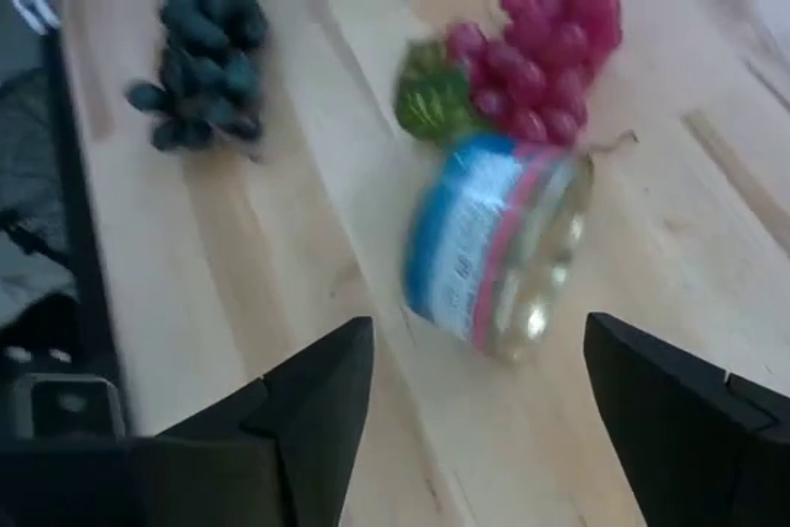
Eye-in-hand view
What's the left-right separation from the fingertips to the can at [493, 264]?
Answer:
0.5 cm right, roughly.
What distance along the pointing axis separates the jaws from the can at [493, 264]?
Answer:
Around 4.5 cm forward.
